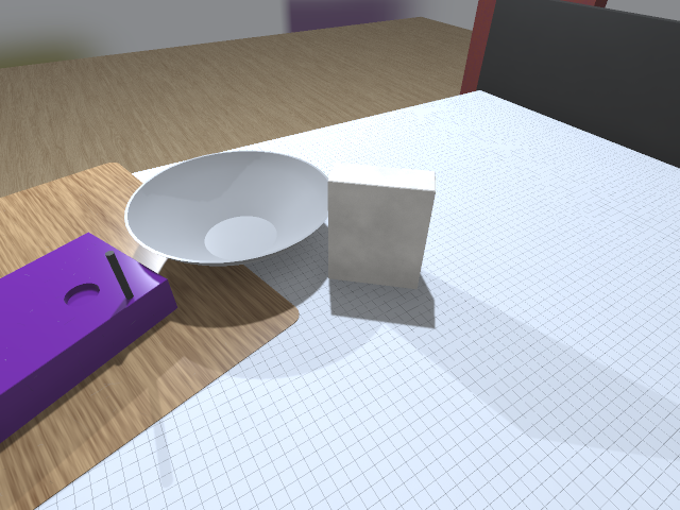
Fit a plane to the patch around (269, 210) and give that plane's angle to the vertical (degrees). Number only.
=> 55
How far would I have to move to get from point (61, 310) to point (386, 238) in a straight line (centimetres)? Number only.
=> 32.6
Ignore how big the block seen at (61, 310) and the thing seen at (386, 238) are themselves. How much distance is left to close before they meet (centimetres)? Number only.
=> 17.3
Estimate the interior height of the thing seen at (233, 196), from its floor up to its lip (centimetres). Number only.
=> 6.3
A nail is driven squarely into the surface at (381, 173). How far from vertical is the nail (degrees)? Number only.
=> 0
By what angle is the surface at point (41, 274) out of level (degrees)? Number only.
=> 0
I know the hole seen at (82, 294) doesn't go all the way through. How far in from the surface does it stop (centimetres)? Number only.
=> 0.8
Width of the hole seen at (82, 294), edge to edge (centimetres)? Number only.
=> 3.2
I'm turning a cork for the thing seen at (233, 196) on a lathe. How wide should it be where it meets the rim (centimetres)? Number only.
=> 24.4
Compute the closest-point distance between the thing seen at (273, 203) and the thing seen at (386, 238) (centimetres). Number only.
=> 0.5
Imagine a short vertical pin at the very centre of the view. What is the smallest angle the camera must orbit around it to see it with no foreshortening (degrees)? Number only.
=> 40
